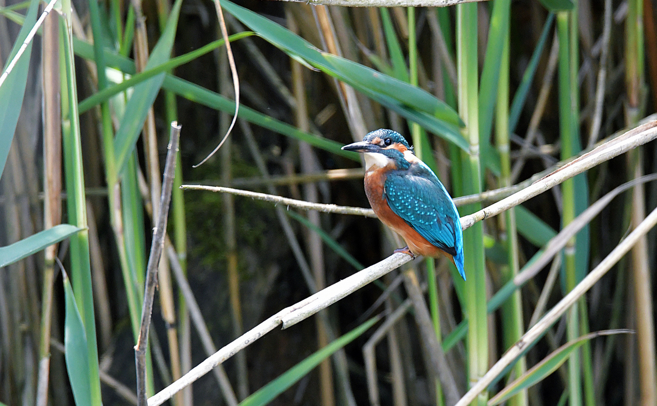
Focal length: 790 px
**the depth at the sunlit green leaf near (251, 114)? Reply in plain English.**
Roughly 0.657 m from the viewpoint.

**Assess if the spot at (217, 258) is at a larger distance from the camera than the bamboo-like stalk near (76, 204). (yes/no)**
Yes

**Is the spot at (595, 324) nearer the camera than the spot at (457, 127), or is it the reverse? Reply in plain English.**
The spot at (457, 127) is closer.

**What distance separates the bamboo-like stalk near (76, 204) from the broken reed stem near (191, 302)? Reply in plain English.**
They're about 0.194 m apart.

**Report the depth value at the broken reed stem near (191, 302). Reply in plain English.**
It's 0.744 m away.

